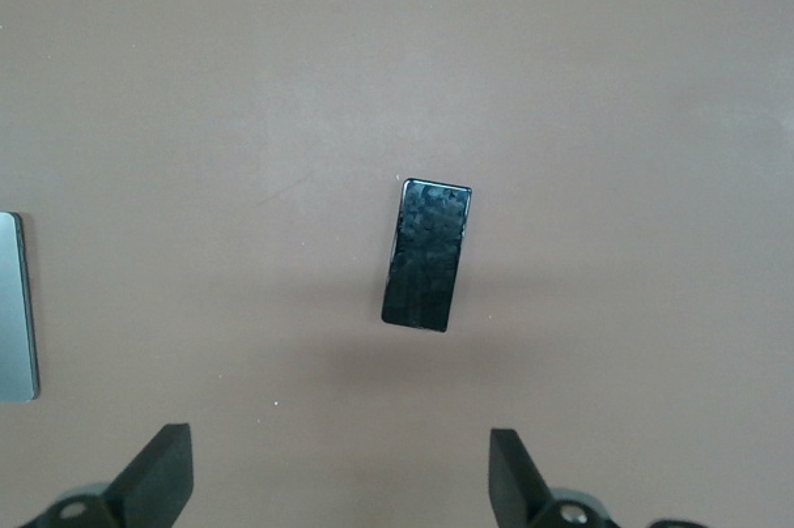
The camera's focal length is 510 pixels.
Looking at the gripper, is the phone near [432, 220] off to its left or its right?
right
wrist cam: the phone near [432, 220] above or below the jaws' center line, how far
5.4 cm up
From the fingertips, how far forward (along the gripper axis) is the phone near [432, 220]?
37.8 cm
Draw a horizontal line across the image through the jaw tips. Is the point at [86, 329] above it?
yes
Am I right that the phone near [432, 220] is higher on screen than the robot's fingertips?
yes
